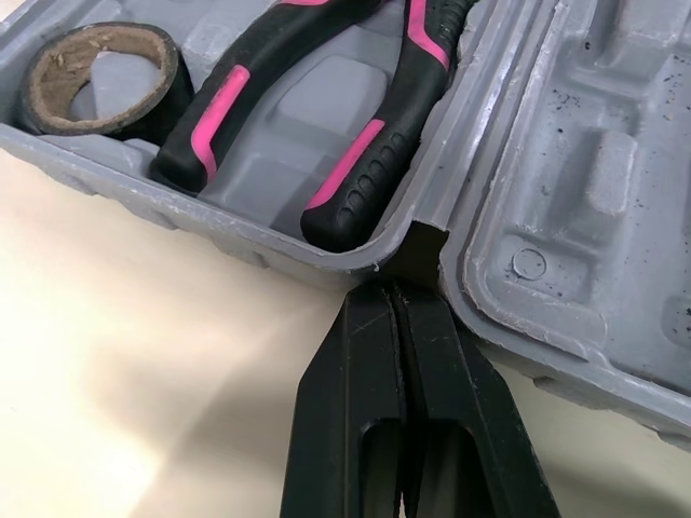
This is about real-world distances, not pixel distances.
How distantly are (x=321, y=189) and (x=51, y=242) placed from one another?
7.0 cm

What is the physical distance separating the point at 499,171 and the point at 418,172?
1.7 centimetres

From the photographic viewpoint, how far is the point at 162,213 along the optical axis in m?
0.091

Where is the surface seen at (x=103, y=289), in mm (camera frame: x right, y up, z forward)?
(-59, -8, 102)

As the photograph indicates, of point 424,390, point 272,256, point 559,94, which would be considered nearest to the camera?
point 424,390

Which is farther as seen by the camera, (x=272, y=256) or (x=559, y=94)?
(x=559, y=94)

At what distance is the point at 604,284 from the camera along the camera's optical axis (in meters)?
0.087

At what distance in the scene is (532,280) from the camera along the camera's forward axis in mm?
86

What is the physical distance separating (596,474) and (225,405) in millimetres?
78

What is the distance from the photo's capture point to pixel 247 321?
0.323 ft

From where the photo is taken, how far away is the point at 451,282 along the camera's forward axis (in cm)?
7.5

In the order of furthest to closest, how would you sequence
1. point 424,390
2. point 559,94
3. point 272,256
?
point 559,94 > point 272,256 > point 424,390

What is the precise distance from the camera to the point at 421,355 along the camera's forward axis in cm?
6.4

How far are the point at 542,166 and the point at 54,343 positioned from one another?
0.398 feet

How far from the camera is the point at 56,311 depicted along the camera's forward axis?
0.333 feet

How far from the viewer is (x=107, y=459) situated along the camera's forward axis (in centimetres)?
9.0

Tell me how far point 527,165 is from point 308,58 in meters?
0.065

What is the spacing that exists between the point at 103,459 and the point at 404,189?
8.6 cm

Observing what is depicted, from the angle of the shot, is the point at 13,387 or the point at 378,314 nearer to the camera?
the point at 378,314

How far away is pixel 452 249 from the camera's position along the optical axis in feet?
0.255

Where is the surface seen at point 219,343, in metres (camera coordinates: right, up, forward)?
(-0.029, -0.020, 0.098)

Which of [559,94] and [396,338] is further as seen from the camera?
[559,94]

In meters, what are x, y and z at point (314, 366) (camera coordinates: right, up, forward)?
(-0.005, -0.017, 0.065)
